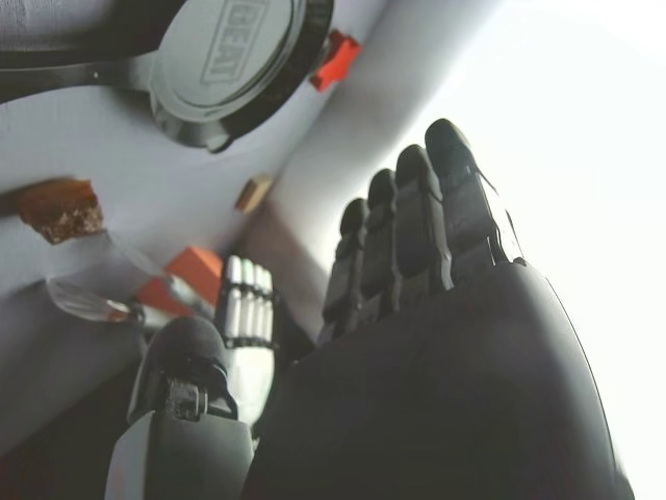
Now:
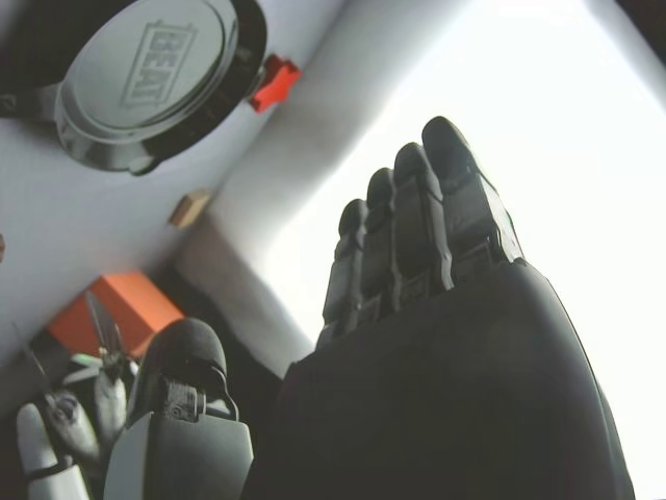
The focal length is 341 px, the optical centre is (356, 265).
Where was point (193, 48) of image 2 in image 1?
[264, 23]
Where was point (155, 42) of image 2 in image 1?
[232, 16]
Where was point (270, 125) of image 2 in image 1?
[329, 106]
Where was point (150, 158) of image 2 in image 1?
[225, 137]
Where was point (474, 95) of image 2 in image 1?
[542, 57]
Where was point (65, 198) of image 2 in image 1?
[150, 176]
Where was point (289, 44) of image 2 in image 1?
[351, 17]
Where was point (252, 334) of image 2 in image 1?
[310, 318]
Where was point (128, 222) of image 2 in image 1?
[201, 204]
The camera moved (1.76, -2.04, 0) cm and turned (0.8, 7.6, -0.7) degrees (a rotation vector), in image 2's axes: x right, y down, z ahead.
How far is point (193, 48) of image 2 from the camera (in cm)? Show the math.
In image 1: (264, 23)
Lens distortion: small
Without the rotation = (264, 23) rotated by (-0.8, -7.6, 0.7) degrees = (218, 18)
Disparity in y = 18 − 48 = -30 px
Pixels from centre = 18 − 265 = -247 px
Depth = (focal length × move down − pixels from centre × move ahead) ÷ disparity = (341 × (-2.04) − (-247) × 0) ÷ (-30) = (-695.64 − 0) ÷ (-30) = -695.64 ÷ (-30) = 23.2 cm
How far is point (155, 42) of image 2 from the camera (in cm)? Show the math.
In image 1: (232, 16)
Lens distortion: small
Without the rotation = (232, 16) rotated by (-0.8, -7.6, 0.7) degrees = (183, 7)
Disparity in y = 7 − 42 = -35 px
Pixels from centre = 7 − 265 = -258 px
Depth = (focal length × move down − pixels from centre × move ahead) ÷ disparity = (341 × (-2.04) − (-258) × 0) ÷ (-35) = (-695.64 − 0) ÷ (-35) = -695.64 ÷ (-35) = 19.9 cm
